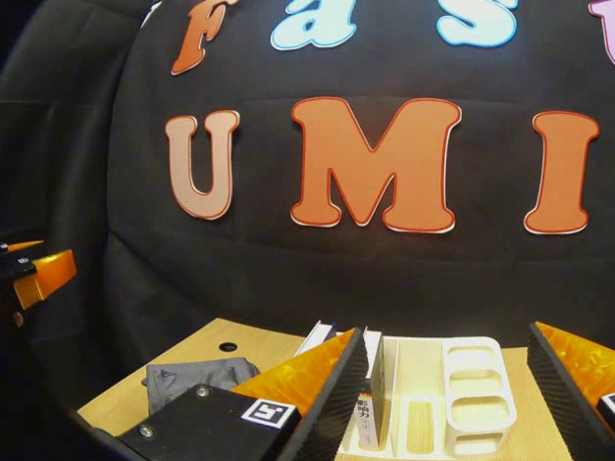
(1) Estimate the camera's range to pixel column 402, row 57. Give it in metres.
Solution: Approximately 0.54 m.
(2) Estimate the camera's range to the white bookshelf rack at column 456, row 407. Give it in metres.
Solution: Approximately 0.35 m.
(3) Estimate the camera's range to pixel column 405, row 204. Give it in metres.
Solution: Approximately 0.60 m.
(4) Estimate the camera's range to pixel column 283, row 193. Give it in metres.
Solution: Approximately 0.71 m.
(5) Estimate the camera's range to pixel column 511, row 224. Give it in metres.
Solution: Approximately 0.54 m.
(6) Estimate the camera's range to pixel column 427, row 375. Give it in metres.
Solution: Approximately 0.53 m.
